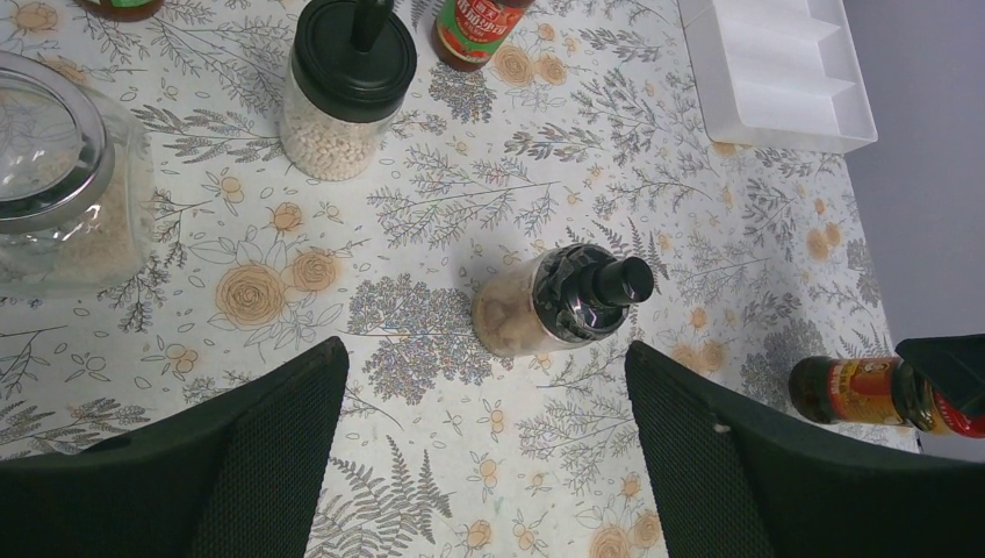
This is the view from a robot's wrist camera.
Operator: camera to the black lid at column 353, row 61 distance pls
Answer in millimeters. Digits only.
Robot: 249
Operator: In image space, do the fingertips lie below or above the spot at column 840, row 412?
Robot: above
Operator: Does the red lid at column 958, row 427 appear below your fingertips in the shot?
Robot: yes
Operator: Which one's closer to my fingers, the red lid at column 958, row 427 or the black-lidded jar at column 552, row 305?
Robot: black-lidded jar
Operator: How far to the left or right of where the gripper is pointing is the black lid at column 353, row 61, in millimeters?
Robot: left: 69
